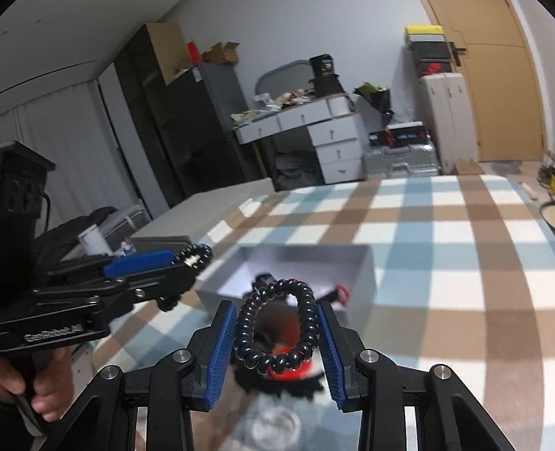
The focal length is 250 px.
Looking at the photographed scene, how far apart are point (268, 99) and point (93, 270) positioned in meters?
2.011

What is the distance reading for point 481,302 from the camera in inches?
7.39

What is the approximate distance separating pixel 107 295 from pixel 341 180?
185.9 centimetres

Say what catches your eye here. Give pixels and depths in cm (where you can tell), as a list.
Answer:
- box (365,281): 22.4 cm
- clear round pin (276,428)
- black spiral hair tie (306,306)

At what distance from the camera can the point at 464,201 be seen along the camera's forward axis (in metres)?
0.369

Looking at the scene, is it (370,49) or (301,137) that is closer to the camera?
(370,49)

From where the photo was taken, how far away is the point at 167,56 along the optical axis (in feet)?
6.628

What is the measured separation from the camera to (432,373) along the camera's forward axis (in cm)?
6.0

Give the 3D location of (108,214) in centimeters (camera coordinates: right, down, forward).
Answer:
(-162.1, -13.0, 201.1)

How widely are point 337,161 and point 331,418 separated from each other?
70.22 inches

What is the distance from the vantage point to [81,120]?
7.946 ft

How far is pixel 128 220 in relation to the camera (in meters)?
1.625

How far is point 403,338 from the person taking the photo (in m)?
0.199

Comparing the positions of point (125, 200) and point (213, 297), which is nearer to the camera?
point (213, 297)

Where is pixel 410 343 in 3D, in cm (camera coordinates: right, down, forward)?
(12.4, 10.7, 19.0)

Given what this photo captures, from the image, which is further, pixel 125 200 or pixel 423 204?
pixel 125 200

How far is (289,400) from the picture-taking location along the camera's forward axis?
180 mm

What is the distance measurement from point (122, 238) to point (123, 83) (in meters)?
2.153
